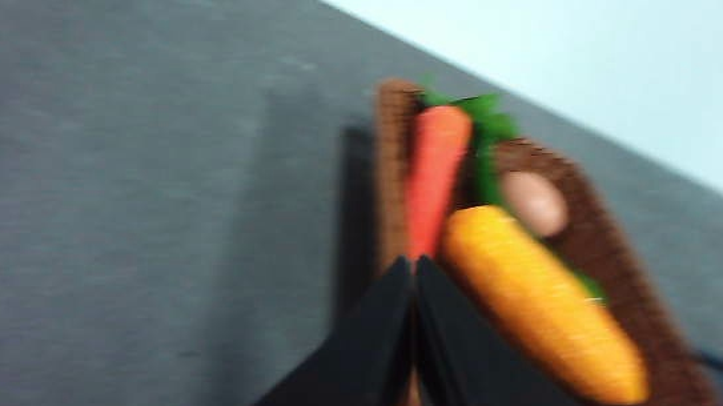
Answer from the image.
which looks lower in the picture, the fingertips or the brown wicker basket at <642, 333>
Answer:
The brown wicker basket at <642, 333> is lower in the picture.
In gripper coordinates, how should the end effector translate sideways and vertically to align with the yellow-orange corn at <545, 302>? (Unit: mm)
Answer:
In the gripper's frame, pointing the fingers straight at the yellow-orange corn at <545, 302> calls for a shift of 72 millimeters right and 137 millimeters down.
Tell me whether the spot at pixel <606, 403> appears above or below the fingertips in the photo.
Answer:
In the photo, the spot at pixel <606, 403> is below the fingertips.
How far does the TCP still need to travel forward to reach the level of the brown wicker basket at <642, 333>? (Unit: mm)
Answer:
To be level with the brown wicker basket at <642, 333>, the gripper must still advance 197 millimeters.
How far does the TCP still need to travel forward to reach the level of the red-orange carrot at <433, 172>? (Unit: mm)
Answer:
To be level with the red-orange carrot at <433, 172>, the gripper must still advance 250 millimeters.
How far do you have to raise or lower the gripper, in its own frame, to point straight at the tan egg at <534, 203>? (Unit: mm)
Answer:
The gripper's vertical error to the tan egg at <534, 203>, expressed in its own frame, is 140 millimeters down.
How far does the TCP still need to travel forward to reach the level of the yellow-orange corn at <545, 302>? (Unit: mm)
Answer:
To be level with the yellow-orange corn at <545, 302>, the gripper must still advance 174 millimeters.
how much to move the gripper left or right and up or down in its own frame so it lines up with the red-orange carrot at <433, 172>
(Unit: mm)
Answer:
The sideways and vertical offset from the gripper's axis to the red-orange carrot at <433, 172> is 12 millimeters right and 93 millimeters down.
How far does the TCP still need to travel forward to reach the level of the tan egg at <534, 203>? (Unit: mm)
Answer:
To be level with the tan egg at <534, 203>, the gripper must still advance 298 millimeters.
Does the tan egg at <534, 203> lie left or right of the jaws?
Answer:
With the gripper as reference, the tan egg at <534, 203> sits to the right.
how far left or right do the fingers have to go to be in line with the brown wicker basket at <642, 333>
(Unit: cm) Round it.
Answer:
The side offset from the fingertips to the brown wicker basket at <642, 333> works out to 14 centimeters right.
